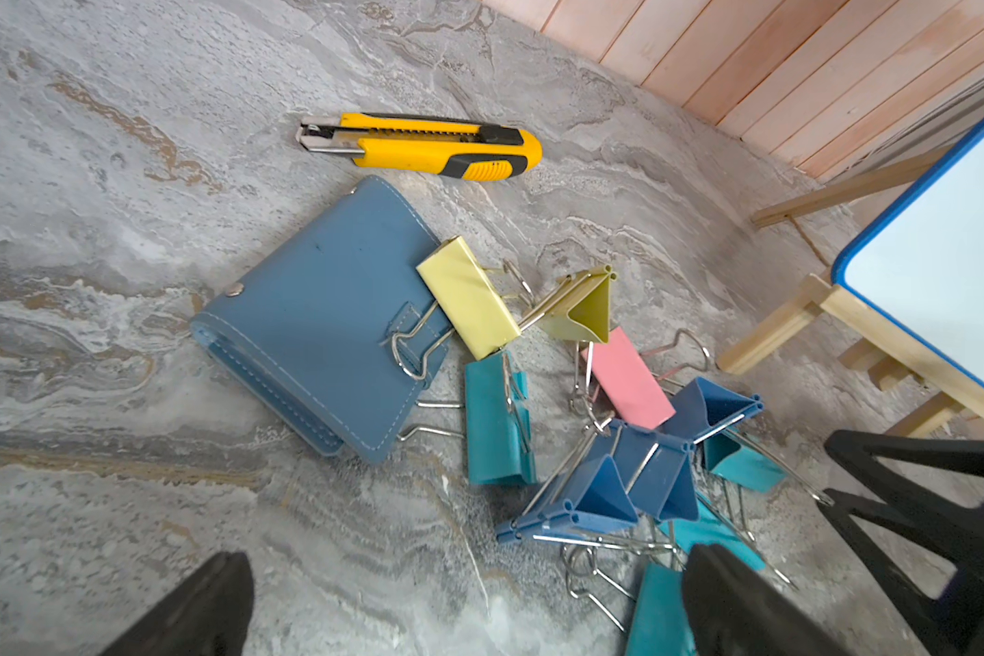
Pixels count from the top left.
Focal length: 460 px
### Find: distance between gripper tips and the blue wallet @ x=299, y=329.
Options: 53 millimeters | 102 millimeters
102 millimeters

